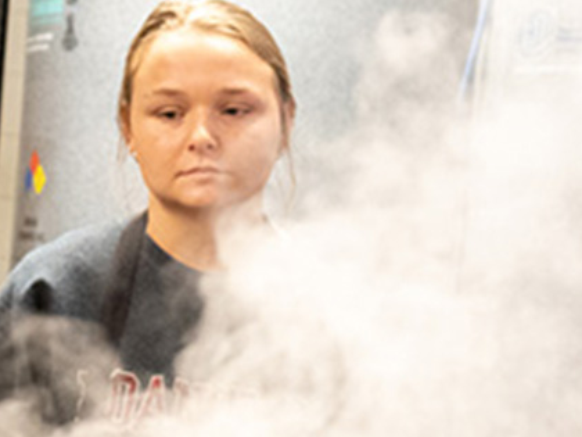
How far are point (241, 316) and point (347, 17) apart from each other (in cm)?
79

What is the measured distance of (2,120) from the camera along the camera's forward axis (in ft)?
12.3

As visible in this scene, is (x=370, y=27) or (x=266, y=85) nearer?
(x=266, y=85)

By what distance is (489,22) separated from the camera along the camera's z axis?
230cm

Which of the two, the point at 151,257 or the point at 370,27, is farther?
the point at 370,27

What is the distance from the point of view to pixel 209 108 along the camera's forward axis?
75.4 inches

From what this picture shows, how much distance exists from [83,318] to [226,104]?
281 millimetres

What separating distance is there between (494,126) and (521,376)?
33 cm

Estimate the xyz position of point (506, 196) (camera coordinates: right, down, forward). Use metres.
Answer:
(0.27, -0.03, 2.23)

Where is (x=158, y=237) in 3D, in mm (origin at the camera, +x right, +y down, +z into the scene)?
(-147, 22, 1947)

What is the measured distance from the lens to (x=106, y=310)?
193 cm

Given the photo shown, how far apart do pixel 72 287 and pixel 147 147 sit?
175 millimetres

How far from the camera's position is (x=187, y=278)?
1.92 metres

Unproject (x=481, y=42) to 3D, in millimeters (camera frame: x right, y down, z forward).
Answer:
(248, -228, 2307)

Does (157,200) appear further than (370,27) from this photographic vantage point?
No

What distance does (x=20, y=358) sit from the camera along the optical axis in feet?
6.32

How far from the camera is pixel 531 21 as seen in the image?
7.35 ft

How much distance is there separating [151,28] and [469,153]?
1.64 ft

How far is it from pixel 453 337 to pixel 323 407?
32 cm

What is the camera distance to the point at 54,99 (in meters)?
2.79

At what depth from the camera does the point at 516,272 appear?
2.20m
